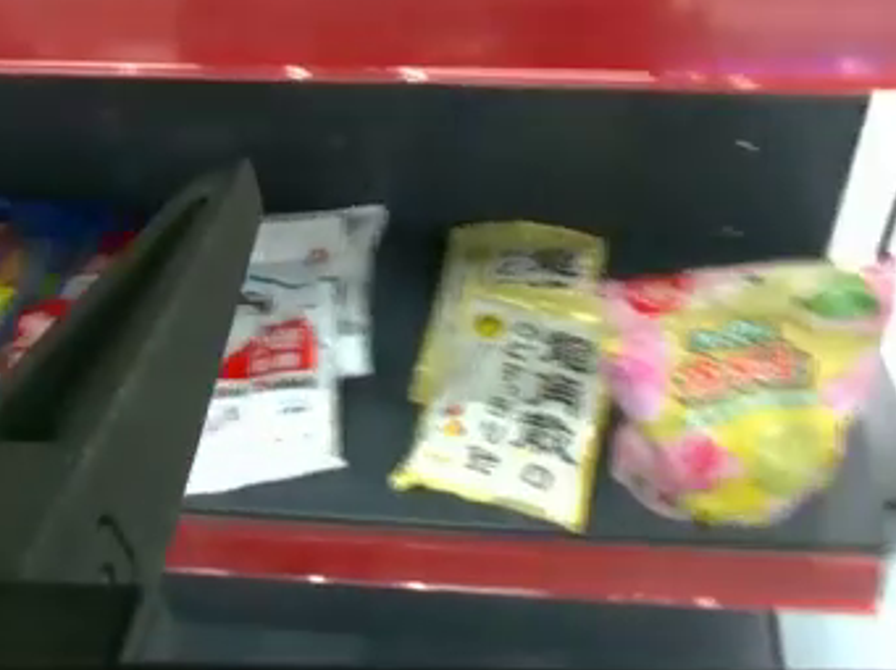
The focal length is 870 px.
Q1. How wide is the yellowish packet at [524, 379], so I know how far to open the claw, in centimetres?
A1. 12 cm

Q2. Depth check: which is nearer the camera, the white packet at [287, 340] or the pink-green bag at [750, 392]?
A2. the pink-green bag

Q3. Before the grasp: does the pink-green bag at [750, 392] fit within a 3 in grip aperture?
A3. no

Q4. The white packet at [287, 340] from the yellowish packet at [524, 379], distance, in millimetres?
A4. 181 mm

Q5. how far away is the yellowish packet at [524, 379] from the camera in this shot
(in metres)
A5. 0.65 m

